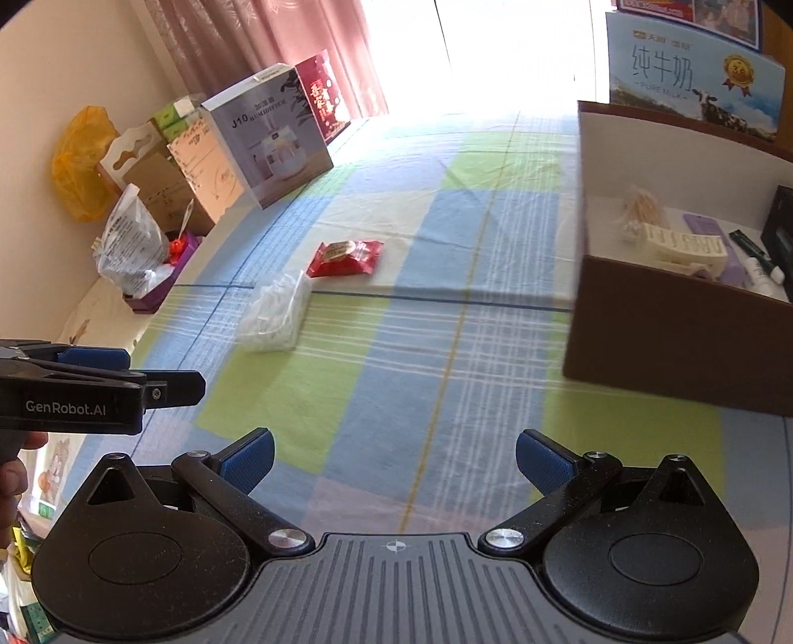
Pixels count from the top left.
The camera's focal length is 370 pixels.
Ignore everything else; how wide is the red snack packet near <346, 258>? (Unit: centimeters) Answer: About 3.7 cm across.
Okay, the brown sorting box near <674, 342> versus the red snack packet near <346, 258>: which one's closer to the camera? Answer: The brown sorting box sits closer.
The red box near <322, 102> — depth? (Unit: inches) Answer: It's 21.8 in away.
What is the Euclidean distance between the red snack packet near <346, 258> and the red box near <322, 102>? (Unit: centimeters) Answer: That's roughly 40.4 cm.
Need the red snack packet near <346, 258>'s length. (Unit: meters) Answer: I make the red snack packet near <346, 258> about 0.072 m.
